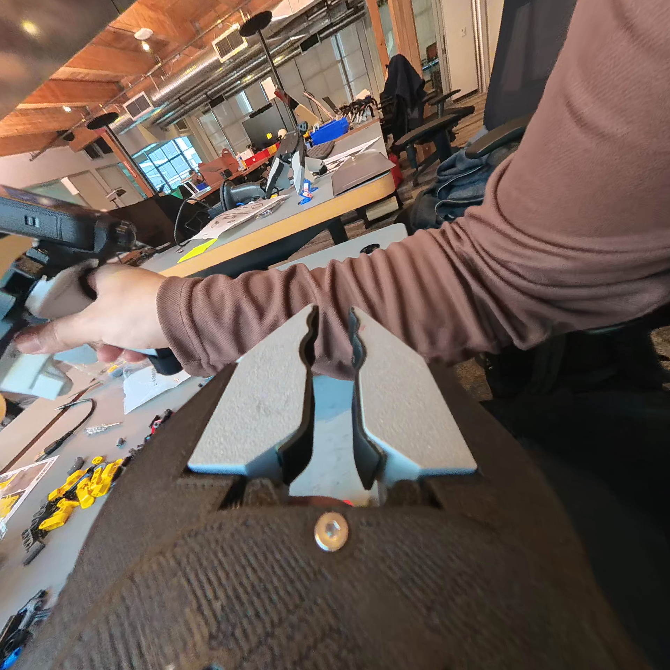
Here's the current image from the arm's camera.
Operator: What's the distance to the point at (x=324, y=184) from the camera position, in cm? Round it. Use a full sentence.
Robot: The point at (x=324, y=184) lies at roughly 63 centimetres from the camera.
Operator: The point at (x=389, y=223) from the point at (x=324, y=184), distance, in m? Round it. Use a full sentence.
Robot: Taking depth into account, the point at (x=389, y=223) and the point at (x=324, y=184) are 1.62 metres apart.
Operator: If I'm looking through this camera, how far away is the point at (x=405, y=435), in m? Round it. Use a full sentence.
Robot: In this image, the depth of the point at (x=405, y=435) is roughly 0.07 metres.
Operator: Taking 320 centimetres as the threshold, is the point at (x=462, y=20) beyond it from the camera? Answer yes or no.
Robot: Yes
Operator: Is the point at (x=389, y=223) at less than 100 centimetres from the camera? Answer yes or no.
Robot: No
